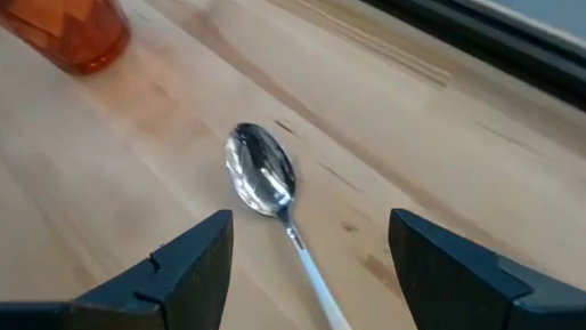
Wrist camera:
Prompt: Along the gripper's forward direction, how far do the fingertips have left to the spoon at pixel (266, 176) (m)? Answer in JSON.
Response: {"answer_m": 0.087}

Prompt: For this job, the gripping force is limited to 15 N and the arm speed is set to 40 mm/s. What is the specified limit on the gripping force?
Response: 15 N

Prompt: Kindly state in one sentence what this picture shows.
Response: The picture shows a metal spoon resting on a wooden surface, viewed from above between the dark fingers of a gripper.

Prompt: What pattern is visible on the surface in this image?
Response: Wood grain

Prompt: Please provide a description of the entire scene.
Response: A shiny metal spoon lies on a light wooden surface between two dark gripper fingers that enter from the lower edge. A translucent orange-red object is partly visible in the upper left corner. A black edge or strip runs along the upper right, with a grey-blue area beyond it.

Prompt: The spoon at pixel (266, 176) is on the left or the right of the end effector? Answer in JSON.
Response: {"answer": "left"}

